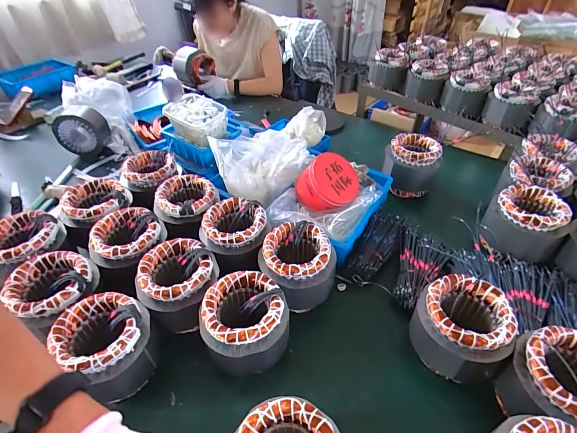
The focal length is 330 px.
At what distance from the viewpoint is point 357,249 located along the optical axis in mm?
752

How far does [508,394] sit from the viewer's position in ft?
1.836

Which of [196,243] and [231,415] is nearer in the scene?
[231,415]

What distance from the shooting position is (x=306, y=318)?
2.199 ft

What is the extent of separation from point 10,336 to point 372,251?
24.67 inches

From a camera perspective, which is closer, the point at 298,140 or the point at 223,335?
the point at 223,335

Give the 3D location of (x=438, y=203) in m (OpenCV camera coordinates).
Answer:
(0.432, -0.037, 0.947)

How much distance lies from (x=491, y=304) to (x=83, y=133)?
1238 millimetres

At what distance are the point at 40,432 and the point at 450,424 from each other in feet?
1.790

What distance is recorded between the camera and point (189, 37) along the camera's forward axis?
204.4cm

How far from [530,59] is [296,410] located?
158.6cm

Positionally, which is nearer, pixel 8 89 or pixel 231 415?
pixel 231 415

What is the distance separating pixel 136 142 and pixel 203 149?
46.0 cm

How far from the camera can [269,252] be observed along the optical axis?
62.3 cm

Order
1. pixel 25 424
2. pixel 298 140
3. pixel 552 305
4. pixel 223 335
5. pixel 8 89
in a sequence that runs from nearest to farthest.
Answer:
1. pixel 25 424
2. pixel 223 335
3. pixel 552 305
4. pixel 298 140
5. pixel 8 89

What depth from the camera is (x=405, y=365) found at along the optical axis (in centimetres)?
60.1

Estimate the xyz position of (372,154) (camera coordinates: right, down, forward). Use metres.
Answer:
(0.323, -0.239, 1.263)

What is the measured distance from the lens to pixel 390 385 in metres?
0.575

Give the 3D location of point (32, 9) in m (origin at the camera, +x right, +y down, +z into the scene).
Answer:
(-1.532, -1.241, 1.964)

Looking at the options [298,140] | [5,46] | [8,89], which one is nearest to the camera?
[298,140]

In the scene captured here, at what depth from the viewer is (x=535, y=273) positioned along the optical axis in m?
0.688

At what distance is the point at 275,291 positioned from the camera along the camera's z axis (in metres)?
0.552

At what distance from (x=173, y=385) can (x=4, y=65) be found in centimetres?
215.7
